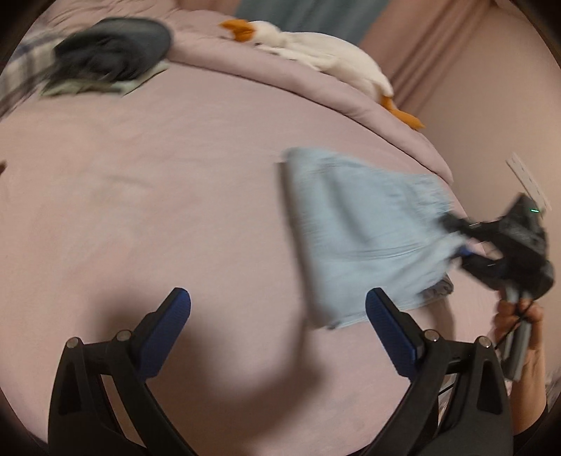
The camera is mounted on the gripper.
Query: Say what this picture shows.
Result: A pale blue cloth item lies folded over on a pinkish covered surface, with a hand-held gripper at its right end, a white plush toy with orange parts behind it, and a dark folded cloth at the upper left.
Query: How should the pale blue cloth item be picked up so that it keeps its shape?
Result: Grip it gently through all its layers and lift slowly so it doesn't come unfolded.
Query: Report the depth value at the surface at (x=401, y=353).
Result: 65mm.
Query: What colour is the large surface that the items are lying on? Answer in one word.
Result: Pink
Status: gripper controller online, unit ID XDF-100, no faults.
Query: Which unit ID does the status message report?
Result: XDF-100
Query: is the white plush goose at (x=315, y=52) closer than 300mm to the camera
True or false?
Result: False.
